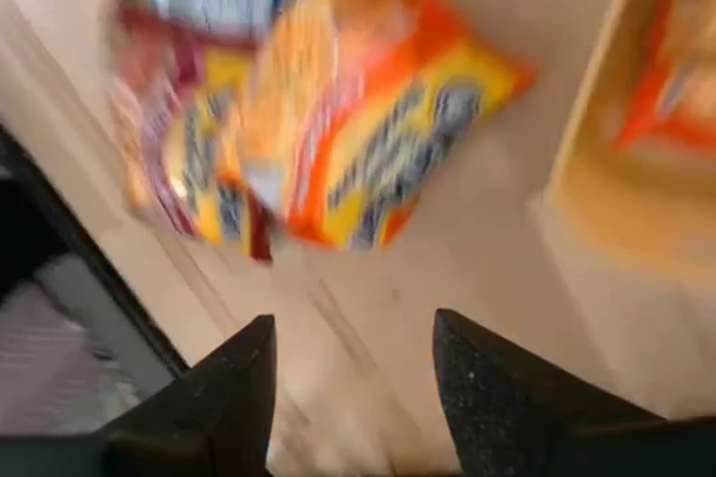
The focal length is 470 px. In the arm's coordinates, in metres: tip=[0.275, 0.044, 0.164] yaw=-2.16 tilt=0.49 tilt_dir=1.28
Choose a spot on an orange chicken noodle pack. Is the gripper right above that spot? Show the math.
Orange chicken noodle pack: at (375, 78)
Spot straight below the gripper: (481, 157)
Gap right in the picture ≈ -0.043 m
Gap up in the picture ≈ 0.041 m
Picture right, in the arm's axes = (cos(yaw), sin(yaw)) = (cos(-2.16), sin(-2.16)) = (-0.556, -0.831)
Picture up, in the arm's axes = (-sin(yaw), cos(yaw)) = (0.831, -0.556)
Move = gap right × picture right + gap up × picture up = -0.043 × (-0.556, -0.831) + 0.041 × (0.831, -0.556) = (0.058, 0.013) m
New position = tip + move = (0.275, 0.044) + (0.058, 0.013) = (0.333, 0.057) m
Distance to move = √(0.058² + 0.013²) = 0.059 m
Lined up (within 0.02 m)? 0.059 ≥ 0.02, so no
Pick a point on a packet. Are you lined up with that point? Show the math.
Packet: at (182, 67)
Spot straight below the gripper: (481, 157)
Gap right in the picture ≈ -0.173 m
Gap up in the picture ≈ 0.037 m
Picture right, in the arm's axes = (cos(yaw), sin(yaw)) = (cos(-2.16), sin(-2.16)) = (-0.556, -0.831)
Picture up, in the arm's axes = (-sin(yaw), cos(yaw)) = (0.831, -0.556)
Move = gap right × picture right + gap up × picture up = -0.173 × (-0.556, -0.831) + 0.037 × (0.831, -0.556) = (0.127, 0.123) m
New position = tip + move = (0.275, 0.044) + (0.127, 0.123) = (0.402, 0.167) m
Distance to move = √(0.127² + 0.123²) = 0.177 m
Lined up (within 0.02 m)? 0.177 ≥ 0.02, so no
